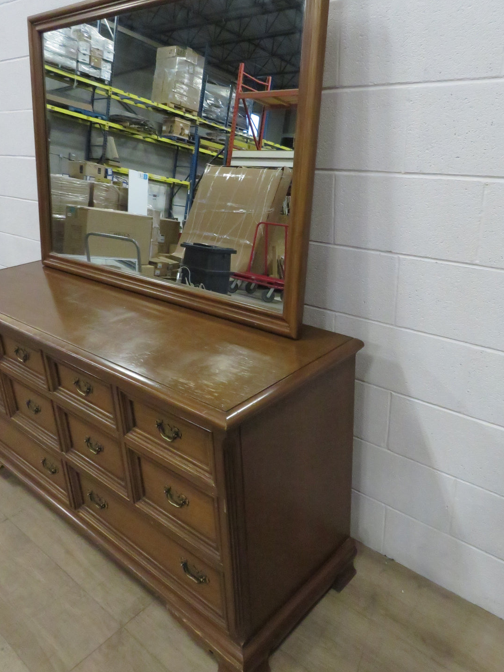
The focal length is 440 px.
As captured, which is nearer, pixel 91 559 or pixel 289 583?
pixel 289 583

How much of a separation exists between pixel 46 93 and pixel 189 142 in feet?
2.40

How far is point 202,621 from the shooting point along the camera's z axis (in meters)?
1.03

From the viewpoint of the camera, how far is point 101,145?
58.3 inches

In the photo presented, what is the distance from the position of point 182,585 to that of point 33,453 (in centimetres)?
70

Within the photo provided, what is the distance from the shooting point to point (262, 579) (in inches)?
39.1

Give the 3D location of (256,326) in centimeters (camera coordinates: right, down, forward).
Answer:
(1, -3, 114)

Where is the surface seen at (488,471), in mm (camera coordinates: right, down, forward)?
(579, 331, 1091)

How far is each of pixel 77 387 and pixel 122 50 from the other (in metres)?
1.01

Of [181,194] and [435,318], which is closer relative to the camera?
[435,318]

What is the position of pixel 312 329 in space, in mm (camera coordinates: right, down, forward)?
(162, -19, 1183)

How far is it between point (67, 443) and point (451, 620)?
113 centimetres

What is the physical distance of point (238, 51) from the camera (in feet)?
3.54

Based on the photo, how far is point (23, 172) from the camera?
1.90 metres

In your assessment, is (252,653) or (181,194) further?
(181,194)

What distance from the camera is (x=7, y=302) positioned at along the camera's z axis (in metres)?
1.34

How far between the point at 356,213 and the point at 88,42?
1.06 m

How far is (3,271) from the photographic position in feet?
5.52

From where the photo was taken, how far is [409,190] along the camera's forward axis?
1011 mm

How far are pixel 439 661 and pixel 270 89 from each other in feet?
4.62

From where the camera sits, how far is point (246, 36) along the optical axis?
3.50 ft
